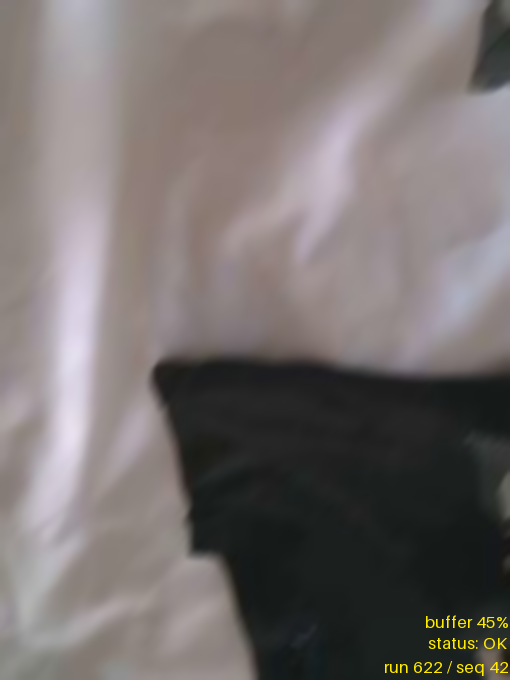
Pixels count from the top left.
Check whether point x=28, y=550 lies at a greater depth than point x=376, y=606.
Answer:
Yep.
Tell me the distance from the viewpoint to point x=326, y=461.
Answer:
36.7 centimetres.
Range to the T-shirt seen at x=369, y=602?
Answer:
41.6 centimetres.
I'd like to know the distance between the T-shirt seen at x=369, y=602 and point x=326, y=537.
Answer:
4.6 centimetres.
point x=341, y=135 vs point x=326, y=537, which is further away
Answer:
Point x=326, y=537.
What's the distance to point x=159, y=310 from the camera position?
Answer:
40.5 centimetres.
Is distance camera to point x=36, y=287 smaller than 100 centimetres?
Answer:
Yep.
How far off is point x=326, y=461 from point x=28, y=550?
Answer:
42.5 centimetres.
